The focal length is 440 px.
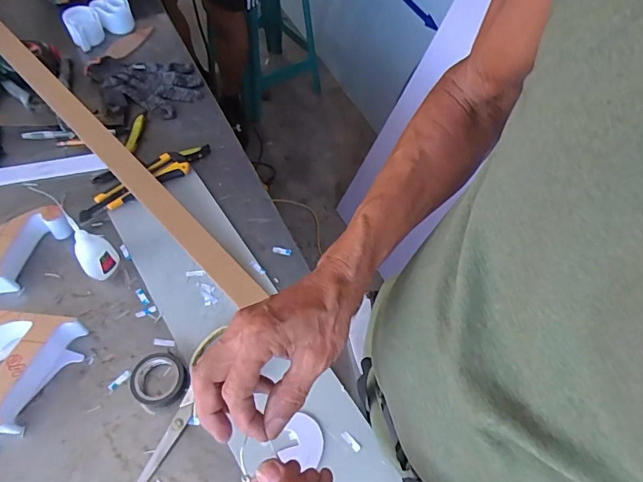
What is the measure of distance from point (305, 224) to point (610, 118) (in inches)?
53.36

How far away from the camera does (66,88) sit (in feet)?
2.402

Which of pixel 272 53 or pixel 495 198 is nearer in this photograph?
pixel 495 198

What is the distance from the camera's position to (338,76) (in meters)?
2.228

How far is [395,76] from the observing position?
229.7 centimetres

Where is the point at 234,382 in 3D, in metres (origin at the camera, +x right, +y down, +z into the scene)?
(-0.059, 0.095, 0.295)

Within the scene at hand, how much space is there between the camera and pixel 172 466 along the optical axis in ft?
1.528

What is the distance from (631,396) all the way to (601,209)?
9.1 cm

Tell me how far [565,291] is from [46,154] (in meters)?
0.745

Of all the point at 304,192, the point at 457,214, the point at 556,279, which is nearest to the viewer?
the point at 556,279

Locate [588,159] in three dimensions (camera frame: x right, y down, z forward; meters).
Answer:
(0.122, -0.037, 0.199)

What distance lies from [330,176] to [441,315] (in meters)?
1.409

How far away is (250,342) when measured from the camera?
0.979ft

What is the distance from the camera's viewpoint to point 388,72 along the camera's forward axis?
89.58 inches

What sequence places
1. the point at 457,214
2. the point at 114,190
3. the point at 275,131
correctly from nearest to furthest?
the point at 457,214 → the point at 114,190 → the point at 275,131

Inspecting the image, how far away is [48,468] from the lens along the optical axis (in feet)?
1.515

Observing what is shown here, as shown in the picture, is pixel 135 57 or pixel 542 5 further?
pixel 135 57

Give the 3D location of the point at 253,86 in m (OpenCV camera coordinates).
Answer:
(-0.267, -0.611, 1.757)

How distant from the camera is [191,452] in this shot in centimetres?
47.3

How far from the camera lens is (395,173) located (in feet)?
1.235

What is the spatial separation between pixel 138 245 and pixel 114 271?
45mm

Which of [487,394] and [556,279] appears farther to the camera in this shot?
[487,394]

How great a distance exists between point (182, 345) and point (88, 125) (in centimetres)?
38.5
